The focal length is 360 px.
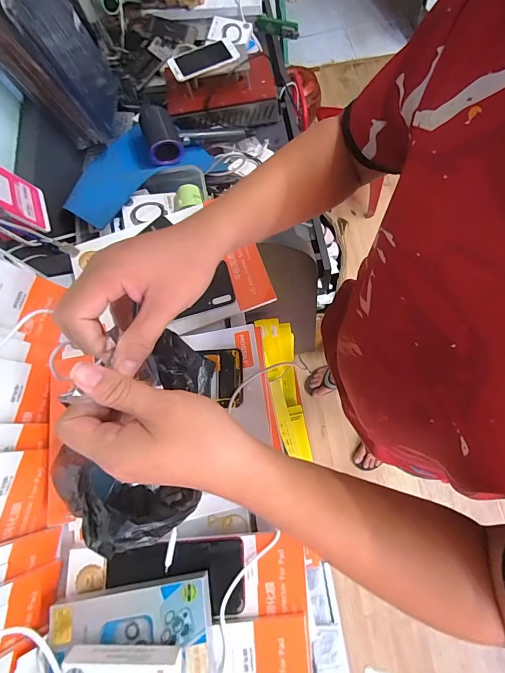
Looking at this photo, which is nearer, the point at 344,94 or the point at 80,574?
the point at 80,574

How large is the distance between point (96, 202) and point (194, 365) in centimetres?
45.4

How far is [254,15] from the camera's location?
90.4 cm

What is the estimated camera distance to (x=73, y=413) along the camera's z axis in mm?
286

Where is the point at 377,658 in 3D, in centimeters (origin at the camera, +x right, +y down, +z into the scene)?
(40.9, 100.3, 120.4)

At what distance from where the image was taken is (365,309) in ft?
1.17

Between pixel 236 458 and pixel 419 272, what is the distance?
19.2 cm

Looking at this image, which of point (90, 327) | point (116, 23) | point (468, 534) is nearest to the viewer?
point (90, 327)

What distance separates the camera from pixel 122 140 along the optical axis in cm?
83.6

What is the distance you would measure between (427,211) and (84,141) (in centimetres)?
80.9

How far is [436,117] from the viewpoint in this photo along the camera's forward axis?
0.23 m

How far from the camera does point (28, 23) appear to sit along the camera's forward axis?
61.5 cm

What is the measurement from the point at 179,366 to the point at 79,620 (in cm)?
27.7

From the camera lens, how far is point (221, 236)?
31.9 centimetres

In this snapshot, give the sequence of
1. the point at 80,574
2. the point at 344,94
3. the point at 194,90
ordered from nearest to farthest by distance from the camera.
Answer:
the point at 80,574 < the point at 194,90 < the point at 344,94

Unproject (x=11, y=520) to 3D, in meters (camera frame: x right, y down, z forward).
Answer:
(-0.264, 0.200, 0.473)

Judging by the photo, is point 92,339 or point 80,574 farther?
point 80,574

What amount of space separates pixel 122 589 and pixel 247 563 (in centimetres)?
13.4

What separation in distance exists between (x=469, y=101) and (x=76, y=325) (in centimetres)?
30.9

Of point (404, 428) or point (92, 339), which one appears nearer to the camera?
point (92, 339)

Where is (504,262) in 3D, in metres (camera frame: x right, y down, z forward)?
(0.149, -0.045, 0.191)

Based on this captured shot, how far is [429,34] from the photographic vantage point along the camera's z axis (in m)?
0.24

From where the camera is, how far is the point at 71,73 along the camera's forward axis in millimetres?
728
